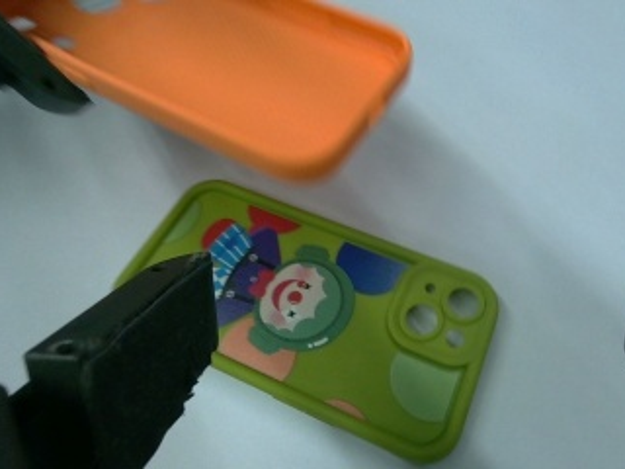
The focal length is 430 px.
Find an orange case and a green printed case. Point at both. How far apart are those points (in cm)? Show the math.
Orange case: at (268, 77), depth ≈ 15.1 cm
Green printed case: at (356, 321), depth ≈ 16.8 cm
Gap in the image plane ≈ 9.5 cm
Depth gap = 16.8 - 15.1 = 1.7 cm
Distance = √(gap in the image plane² + depth gap²) = √(9.5² + 1.7²) = 9.7 cm
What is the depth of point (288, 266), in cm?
18.1
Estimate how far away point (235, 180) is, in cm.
21.7
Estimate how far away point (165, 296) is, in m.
0.068
